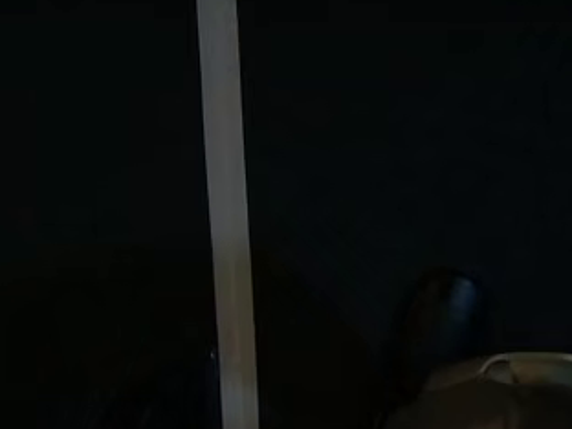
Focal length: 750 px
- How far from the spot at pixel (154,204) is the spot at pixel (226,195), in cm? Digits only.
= 5.6
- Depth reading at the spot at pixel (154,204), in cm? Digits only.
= 60.8
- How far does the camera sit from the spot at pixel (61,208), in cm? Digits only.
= 61.5
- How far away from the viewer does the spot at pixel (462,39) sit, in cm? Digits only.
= 58.6
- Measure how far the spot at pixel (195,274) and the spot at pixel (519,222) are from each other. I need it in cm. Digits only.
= 25.9
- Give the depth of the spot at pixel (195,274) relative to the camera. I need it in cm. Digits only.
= 60.3
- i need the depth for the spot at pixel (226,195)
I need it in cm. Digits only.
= 60.0
